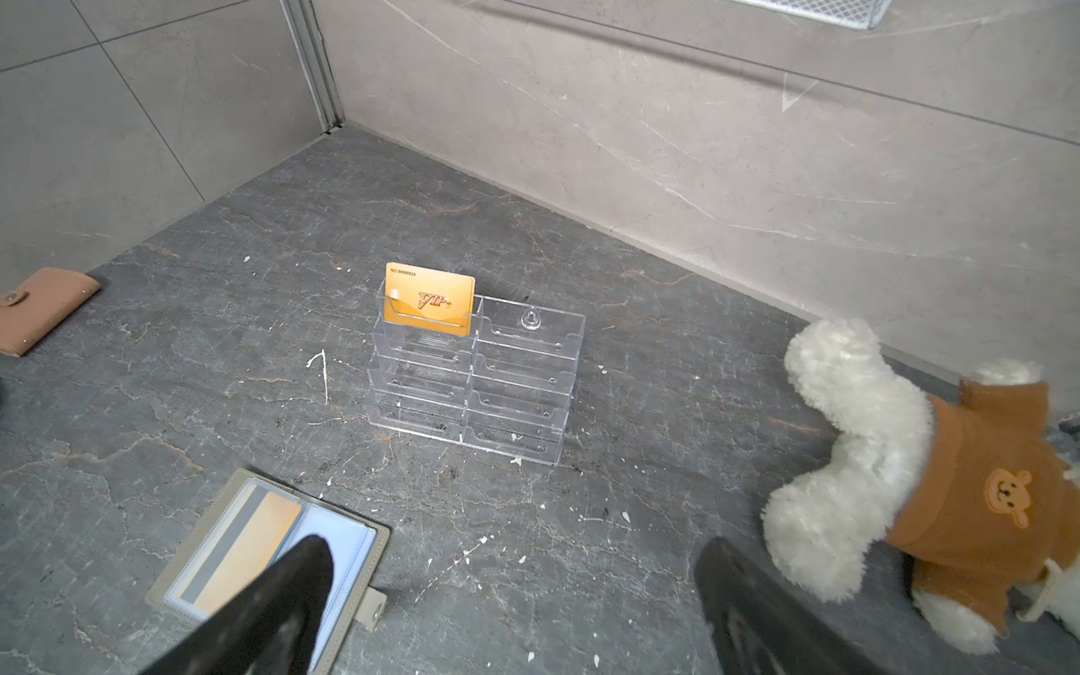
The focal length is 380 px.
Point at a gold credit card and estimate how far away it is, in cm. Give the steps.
Location: (429, 296)
Edges: (385, 291), (472, 307)
Apparent span = √((472 - 385)² + (307 - 291)²) = 88 px
True span ≈ 8.8 cm
Depth = focal length × true span / apparent span = 380 × 8.8 / 88 = 38.0 cm
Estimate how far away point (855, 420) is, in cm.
31.5
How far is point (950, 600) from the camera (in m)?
0.29
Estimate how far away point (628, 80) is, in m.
0.45
